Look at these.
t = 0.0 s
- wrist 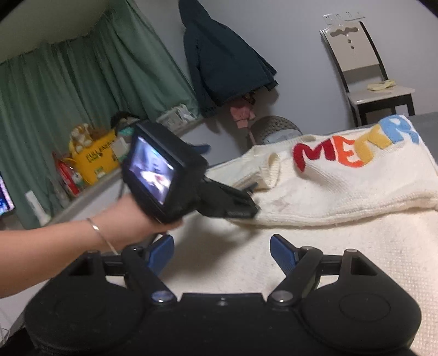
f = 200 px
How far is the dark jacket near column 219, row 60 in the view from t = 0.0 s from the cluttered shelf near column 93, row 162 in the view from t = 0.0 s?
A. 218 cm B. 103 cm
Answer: B
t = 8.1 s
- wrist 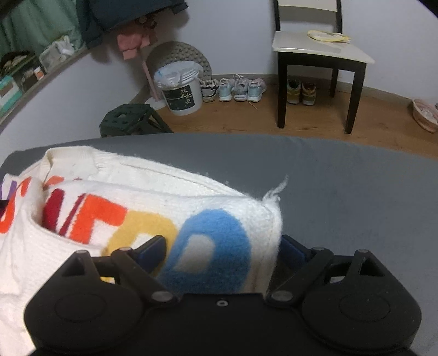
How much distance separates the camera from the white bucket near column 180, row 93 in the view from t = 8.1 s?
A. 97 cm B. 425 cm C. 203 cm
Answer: A
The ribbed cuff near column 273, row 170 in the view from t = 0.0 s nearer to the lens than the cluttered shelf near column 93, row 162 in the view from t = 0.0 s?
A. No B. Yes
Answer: B
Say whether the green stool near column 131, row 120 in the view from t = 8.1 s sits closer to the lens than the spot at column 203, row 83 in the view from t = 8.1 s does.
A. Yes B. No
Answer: A
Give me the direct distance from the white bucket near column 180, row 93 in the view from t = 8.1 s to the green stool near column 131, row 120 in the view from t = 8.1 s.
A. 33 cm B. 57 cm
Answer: A
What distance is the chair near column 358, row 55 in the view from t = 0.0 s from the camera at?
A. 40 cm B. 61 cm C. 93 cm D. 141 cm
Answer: C
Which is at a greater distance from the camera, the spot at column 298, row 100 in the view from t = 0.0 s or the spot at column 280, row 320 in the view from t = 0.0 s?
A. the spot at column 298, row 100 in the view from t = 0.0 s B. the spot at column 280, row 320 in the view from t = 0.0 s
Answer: A
